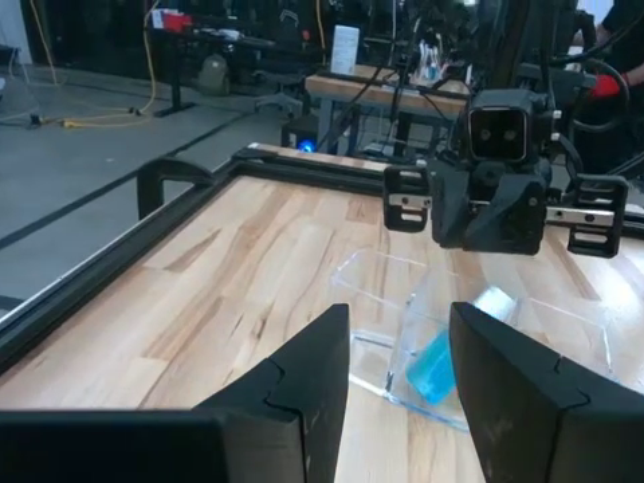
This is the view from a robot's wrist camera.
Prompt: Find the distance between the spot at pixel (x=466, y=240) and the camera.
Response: ~0.260 metres

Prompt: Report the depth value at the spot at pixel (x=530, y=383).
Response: ~0.063 metres

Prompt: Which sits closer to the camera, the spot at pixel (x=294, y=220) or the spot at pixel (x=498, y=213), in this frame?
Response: the spot at pixel (x=498, y=213)

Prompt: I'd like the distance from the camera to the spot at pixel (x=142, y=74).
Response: ~4.934 metres

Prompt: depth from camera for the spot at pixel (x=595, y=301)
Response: ~0.453 metres

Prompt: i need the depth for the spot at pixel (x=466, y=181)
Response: ~0.308 metres

